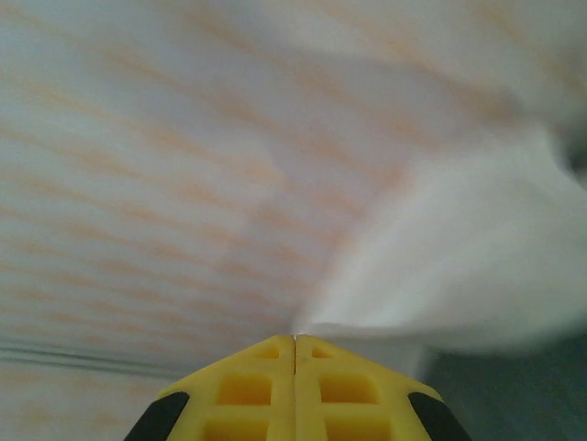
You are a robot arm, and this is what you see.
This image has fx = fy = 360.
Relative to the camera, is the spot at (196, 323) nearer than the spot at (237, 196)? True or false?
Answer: false
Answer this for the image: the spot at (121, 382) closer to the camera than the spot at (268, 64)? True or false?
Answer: false
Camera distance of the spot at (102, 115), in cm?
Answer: approximately 40 centimeters
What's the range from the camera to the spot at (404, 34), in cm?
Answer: approximately 36 centimeters
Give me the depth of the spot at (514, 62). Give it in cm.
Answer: approximately 39 centimeters
